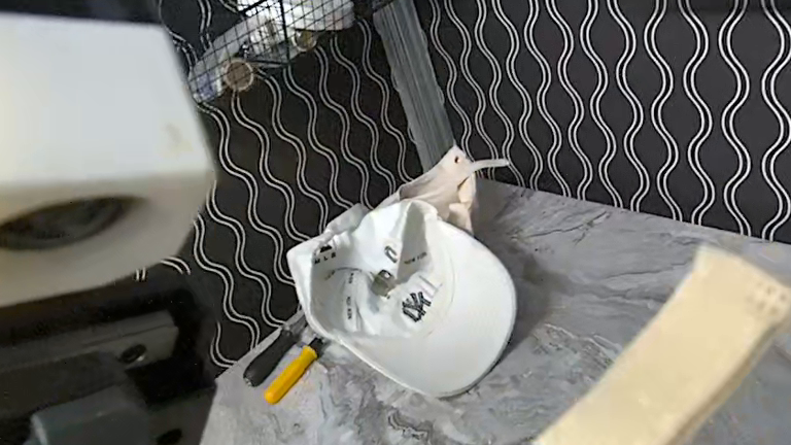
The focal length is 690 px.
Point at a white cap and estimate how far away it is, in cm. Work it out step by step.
Location: (406, 293)
Edges: (323, 231), (495, 361)
Apparent size = sqrt((495 - 323)^2 + (361 - 231)^2) = 216 px
Actual size ≈ 23.6 cm
Distance from the camera = focal length * actual size / apparent size = 690 * 23.6 / 216 = 75.4 cm
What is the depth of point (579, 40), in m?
0.79
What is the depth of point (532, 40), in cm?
84.2
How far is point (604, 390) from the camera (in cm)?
8.4
